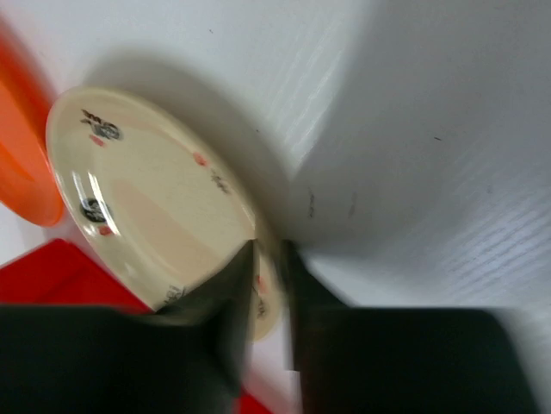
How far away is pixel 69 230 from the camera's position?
276 mm

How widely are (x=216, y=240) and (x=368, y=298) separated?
0.078 m

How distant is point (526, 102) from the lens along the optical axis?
8.2cm

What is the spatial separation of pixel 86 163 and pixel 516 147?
0.653 feet

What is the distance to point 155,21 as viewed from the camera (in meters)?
0.125

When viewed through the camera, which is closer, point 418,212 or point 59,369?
point 59,369

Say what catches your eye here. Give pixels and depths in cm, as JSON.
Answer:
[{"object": "orange plate", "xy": [21, 164], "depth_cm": 24.0}]

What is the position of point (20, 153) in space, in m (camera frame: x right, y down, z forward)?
(-0.182, -0.035, 0.231)

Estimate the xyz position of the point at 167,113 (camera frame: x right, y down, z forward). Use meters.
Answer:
(-0.049, -0.038, 0.142)

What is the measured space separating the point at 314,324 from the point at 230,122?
110 millimetres

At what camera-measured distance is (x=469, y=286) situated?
11.7cm

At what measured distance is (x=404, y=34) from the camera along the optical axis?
0.087 metres

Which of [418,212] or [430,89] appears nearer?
[430,89]

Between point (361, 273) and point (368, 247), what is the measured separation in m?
0.015

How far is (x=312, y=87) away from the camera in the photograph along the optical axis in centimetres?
10.8

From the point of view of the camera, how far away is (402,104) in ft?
0.318

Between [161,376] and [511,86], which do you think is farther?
[511,86]

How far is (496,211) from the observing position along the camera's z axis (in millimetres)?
99
